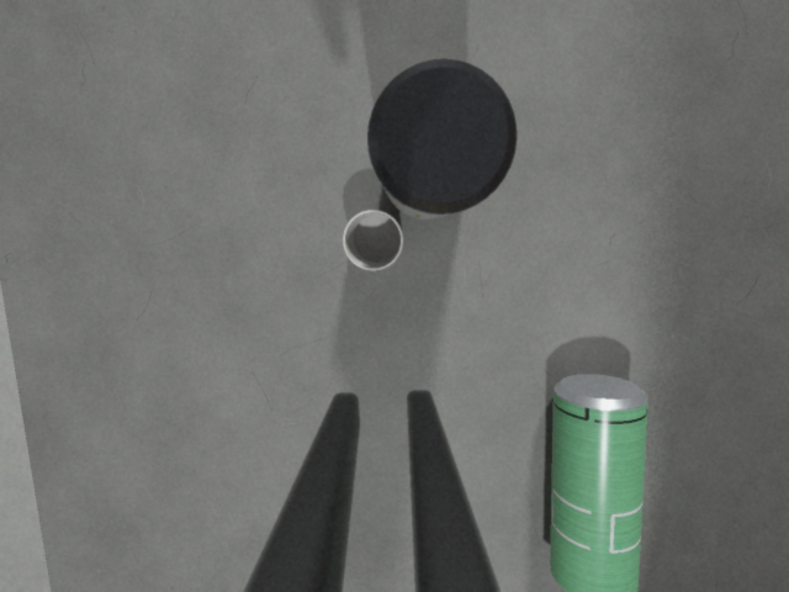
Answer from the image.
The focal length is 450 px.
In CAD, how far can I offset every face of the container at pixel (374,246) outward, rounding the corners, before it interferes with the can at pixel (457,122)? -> Approximately 6 mm
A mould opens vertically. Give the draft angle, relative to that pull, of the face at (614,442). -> Approximately 86 deg
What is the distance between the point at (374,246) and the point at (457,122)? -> Approximately 145 mm
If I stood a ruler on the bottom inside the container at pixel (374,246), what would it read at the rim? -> Approximately 38 mm
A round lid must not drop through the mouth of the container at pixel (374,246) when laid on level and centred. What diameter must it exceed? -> Approximately 32 mm
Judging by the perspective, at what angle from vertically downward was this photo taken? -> Approximately 9 deg
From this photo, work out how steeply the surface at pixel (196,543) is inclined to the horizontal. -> Approximately 0 deg
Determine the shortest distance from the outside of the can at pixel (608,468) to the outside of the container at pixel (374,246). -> Approximately 129 mm
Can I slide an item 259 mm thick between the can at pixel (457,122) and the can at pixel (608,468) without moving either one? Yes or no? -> No
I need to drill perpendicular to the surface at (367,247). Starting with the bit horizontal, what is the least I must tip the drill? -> Approximately 90 deg
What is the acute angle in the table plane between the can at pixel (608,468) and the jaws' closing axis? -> Approximately 90 deg
